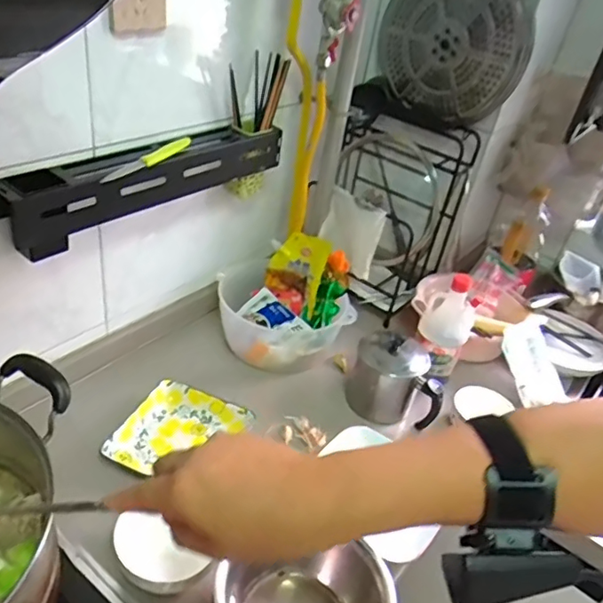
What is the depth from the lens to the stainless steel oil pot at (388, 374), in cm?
96.2
